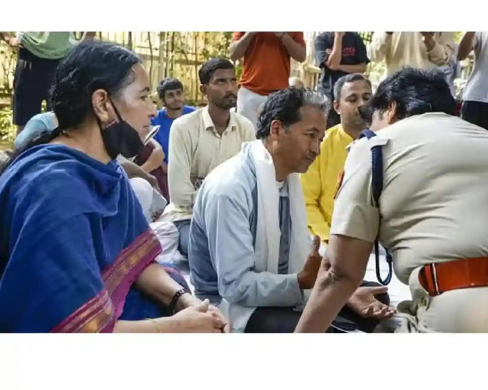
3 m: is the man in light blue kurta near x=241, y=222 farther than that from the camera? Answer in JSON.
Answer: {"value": false}
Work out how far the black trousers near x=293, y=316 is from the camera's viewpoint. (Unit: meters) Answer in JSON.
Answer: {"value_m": 2.293}
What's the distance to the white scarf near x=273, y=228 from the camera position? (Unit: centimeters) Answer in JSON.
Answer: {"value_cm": 234.6}
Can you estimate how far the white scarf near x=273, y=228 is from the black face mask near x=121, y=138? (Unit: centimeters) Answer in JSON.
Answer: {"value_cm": 50.6}
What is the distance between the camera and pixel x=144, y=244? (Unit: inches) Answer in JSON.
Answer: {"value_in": 87.1}
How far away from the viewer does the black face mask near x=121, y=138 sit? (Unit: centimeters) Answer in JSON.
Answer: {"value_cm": 207.5}
